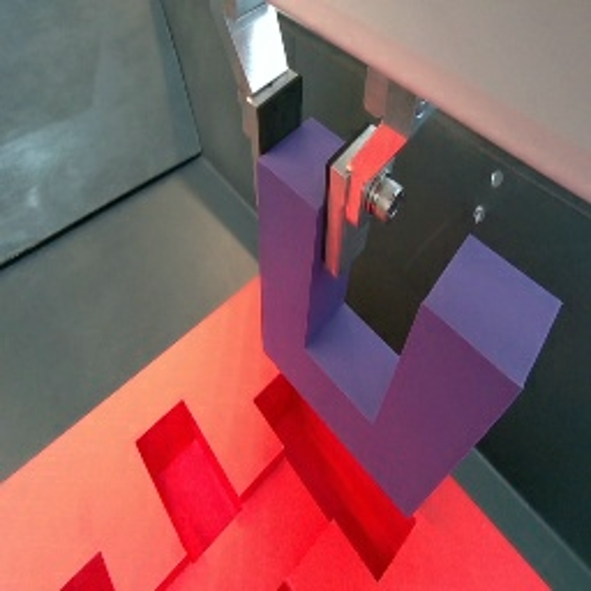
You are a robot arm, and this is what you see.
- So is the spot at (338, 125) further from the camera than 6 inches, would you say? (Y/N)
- Y.
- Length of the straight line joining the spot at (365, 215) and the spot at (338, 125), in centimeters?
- Approximately 20.2 centimeters.
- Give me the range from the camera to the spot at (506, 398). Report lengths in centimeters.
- Approximately 9.9 centimeters.
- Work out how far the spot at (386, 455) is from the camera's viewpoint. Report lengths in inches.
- Approximately 6.3 inches.
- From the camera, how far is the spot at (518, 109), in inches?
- Approximately 2.4 inches.
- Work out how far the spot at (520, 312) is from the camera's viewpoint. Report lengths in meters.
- Approximately 0.107 meters.
